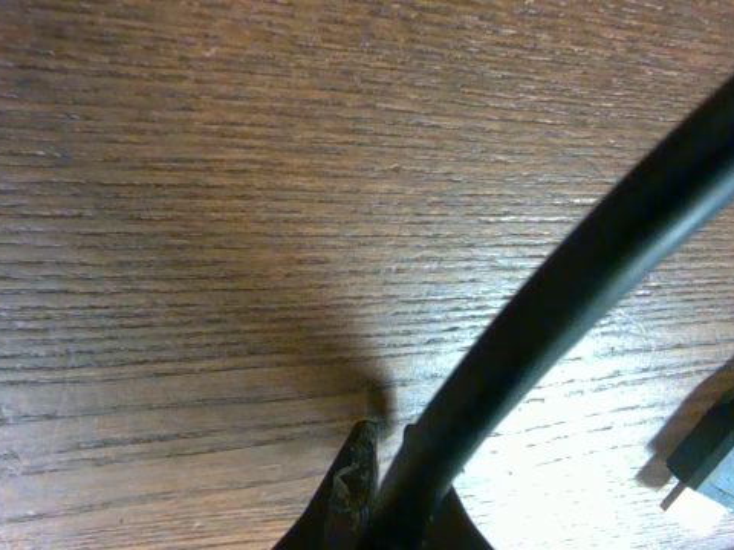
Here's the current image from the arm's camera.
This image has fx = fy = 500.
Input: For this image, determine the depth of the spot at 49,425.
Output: about 0.087m
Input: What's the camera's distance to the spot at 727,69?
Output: about 0.088m
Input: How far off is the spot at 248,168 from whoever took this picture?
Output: about 0.077m
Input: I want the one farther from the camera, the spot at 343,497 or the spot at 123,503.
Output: the spot at 123,503
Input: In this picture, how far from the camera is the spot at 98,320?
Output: about 0.082m
